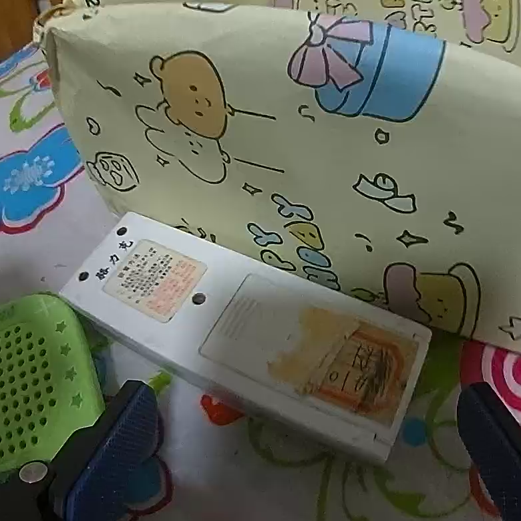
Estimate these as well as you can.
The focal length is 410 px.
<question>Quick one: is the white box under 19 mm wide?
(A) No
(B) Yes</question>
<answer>(A) No</answer>
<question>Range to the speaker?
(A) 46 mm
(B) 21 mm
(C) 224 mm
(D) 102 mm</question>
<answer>(D) 102 mm</answer>
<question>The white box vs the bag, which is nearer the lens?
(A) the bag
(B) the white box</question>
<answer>(A) the bag</answer>
